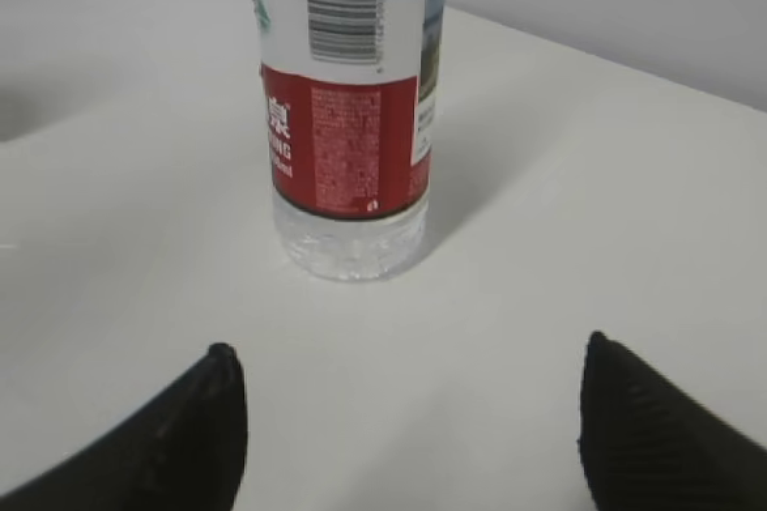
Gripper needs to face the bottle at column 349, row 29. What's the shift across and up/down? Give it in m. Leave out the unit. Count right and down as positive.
[-0.017, -0.055]
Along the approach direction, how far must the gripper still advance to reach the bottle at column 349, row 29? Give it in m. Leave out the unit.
0.097
